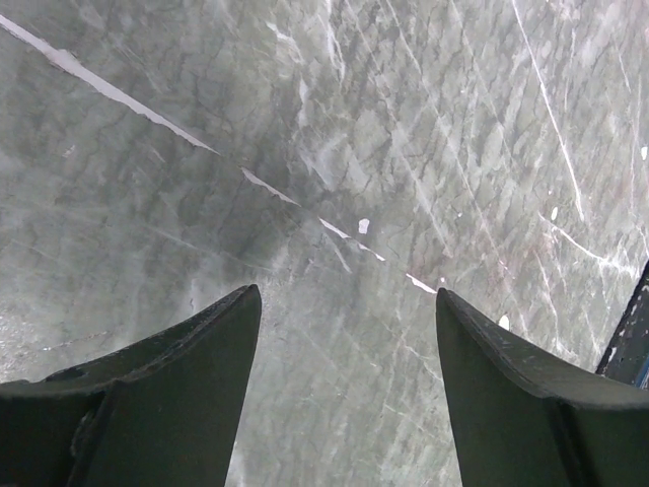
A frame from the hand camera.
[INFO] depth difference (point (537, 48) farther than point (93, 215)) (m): 0.077
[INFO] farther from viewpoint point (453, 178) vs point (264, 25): point (453, 178)
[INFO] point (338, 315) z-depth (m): 0.210
